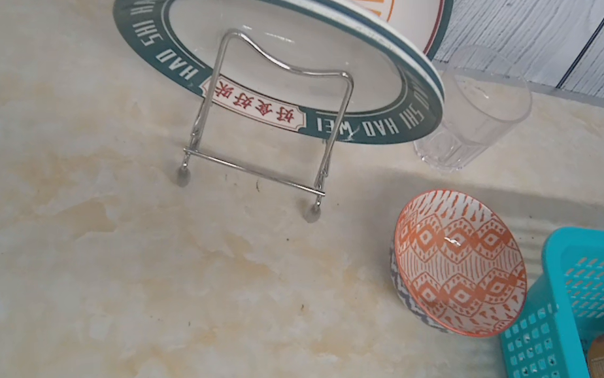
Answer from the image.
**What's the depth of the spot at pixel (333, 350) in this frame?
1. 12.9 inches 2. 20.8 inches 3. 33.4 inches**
1

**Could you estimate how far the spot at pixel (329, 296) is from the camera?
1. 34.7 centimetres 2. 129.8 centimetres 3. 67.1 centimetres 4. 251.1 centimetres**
1

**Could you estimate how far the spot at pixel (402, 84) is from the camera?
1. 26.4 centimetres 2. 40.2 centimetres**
1

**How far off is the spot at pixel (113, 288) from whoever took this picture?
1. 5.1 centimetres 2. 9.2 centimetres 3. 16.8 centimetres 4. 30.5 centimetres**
4

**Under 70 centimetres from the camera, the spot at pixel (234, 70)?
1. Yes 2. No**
1

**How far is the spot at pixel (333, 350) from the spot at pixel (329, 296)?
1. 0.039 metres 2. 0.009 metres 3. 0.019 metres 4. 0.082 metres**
1

